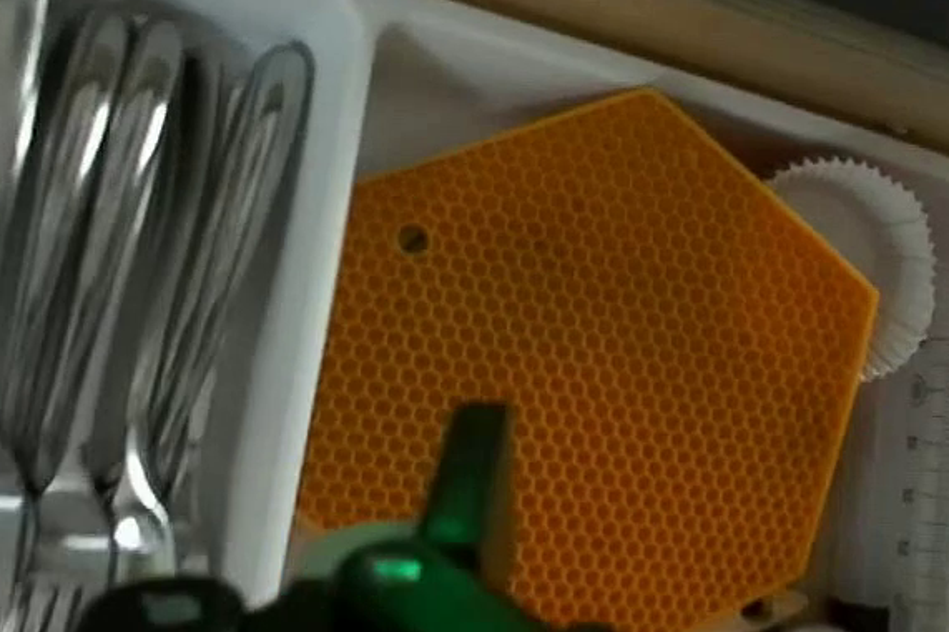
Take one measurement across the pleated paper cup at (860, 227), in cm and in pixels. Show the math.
True size ≈ 7.0 cm
Opposite edges: (828, 158), (918, 347)
Apparent size = √((918 - 828)² + (347 - 158)²) = 209 px
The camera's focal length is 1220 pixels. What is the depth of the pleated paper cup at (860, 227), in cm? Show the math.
Depth = focal length × true size / apparent size = 1220 × 7.0 / 209 = 40.9 cm
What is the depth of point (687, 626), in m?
0.38
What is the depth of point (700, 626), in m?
0.39
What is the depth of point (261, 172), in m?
0.34
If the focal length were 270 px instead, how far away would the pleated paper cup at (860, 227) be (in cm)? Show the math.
Depth = focal length × true size / apparent size = 270 × 7.0 / 209 = 9.0 cm
